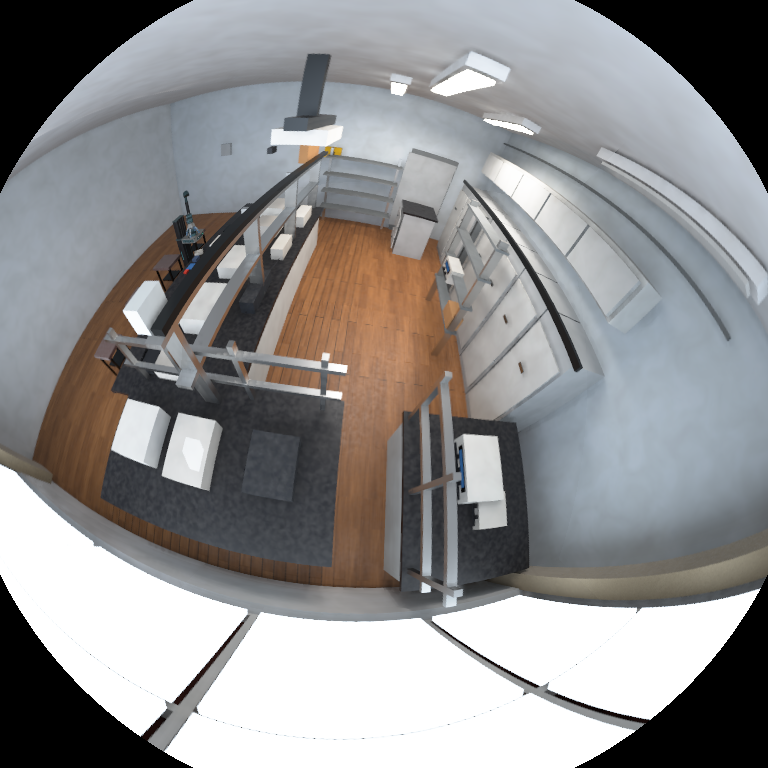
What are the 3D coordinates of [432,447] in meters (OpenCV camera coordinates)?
(0.407, 0.532, 2.098)

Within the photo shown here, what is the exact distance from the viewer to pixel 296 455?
64.67 inches

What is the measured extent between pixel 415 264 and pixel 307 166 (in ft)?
9.906

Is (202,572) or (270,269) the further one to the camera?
(270,269)

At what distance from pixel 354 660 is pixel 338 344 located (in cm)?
328.7

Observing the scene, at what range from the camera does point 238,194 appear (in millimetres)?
4327

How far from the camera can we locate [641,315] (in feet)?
4.274

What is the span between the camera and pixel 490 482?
1835mm

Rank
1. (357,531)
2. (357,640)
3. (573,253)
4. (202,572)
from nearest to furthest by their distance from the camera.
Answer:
1. (357,640)
2. (202,572)
3. (573,253)
4. (357,531)

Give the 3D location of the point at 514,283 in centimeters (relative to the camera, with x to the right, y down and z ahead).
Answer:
(149.6, -115.2, 255.2)

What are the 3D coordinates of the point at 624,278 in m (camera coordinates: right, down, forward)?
(1.804, -0.791, 1.221)

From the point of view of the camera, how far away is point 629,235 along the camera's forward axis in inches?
54.40

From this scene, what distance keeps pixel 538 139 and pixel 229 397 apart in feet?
17.743

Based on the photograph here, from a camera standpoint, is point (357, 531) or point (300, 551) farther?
point (357, 531)

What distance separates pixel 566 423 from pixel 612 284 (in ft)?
4.979

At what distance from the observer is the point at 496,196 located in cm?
387.2

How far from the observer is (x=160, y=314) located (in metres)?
0.873

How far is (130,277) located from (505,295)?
6.723 meters

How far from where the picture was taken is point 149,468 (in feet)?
4.482

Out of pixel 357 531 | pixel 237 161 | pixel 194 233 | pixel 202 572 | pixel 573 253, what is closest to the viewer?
pixel 202 572

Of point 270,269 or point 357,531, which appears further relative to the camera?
point 270,269

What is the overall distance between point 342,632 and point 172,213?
8309mm

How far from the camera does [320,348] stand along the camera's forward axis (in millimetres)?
3299
